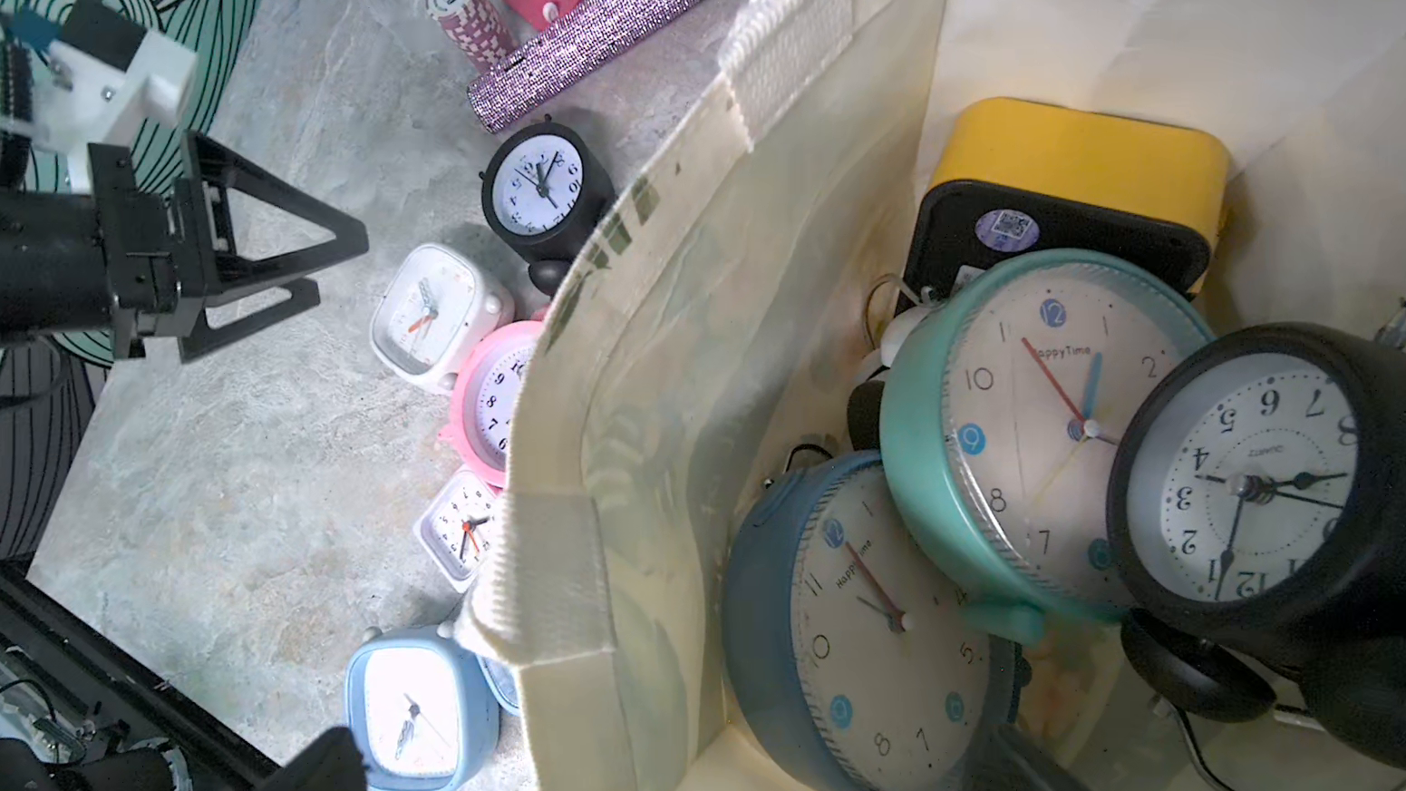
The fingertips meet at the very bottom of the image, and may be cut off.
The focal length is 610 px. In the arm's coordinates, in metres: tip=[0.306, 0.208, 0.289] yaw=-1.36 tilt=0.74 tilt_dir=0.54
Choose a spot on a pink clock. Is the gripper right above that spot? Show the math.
Pink clock: at (484, 398)
Going straight down, the gripper lands at: (759, 655)
Gap right in the picture: about -0.201 m
Gap up in the picture: about 0.132 m
Picture right, in the arm's axes = (cos(yaw), sin(yaw)) = (cos(-1.36), sin(-1.36)) = (0.209, -0.978)
Picture up, in the arm's axes = (-sin(yaw), cos(yaw)) = (0.978, 0.209)
Move = gap right * picture right + gap up * picture up = -0.201 * (0.209, -0.978) + 0.132 * (0.978, 0.209) = (0.087, 0.224) m
New position = tip + move = (0.306, 0.208) + (0.087, 0.224) = (0.393, 0.432) m
Distance to move = sqrt(0.087^2 + 0.224^2) = 0.240 m
Lined up (within 0.02 m)? 0.240 >= 0.02, so no
